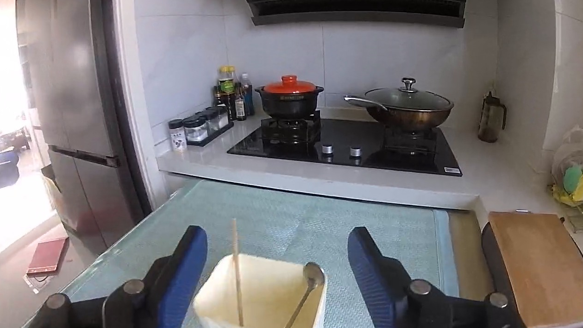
Could you estimate how far the red-lidded pot is from the camera? A rough figure will do.
Answer: It's about 94 centimeters away.
Could you estimate how far the black hob is from the camera? A rough figure will do.
Answer: It's about 99 centimeters away.
Could you estimate how far the metal spoon @ column 312, row 271 is from the camera? A rough figure will do.
Answer: It's about 37 centimeters away.
Do you know how wide the red-lidded pot is? A rough figure will do.
Answer: Just about 20 centimeters.
